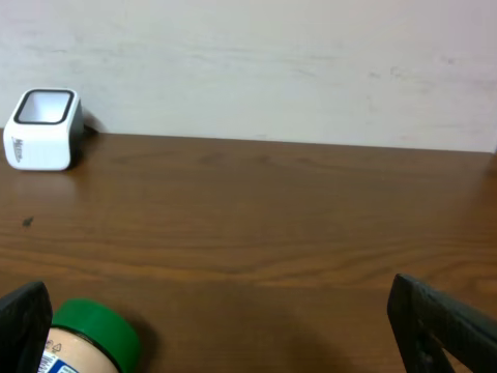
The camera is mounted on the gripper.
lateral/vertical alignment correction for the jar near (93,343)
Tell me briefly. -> 7.0 centimeters to the left and 9.4 centimeters down.
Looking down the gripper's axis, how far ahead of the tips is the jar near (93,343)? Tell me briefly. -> About 6.7 centimeters, forward only.
